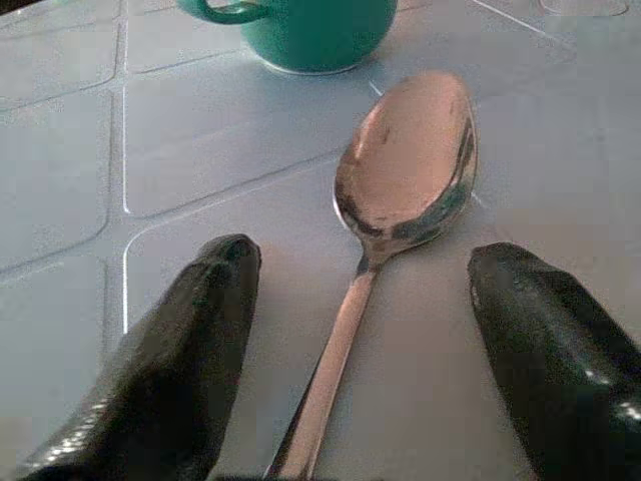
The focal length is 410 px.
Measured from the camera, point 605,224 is 5 in away.
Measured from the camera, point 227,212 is 5 in away.
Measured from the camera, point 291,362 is 4 in away.
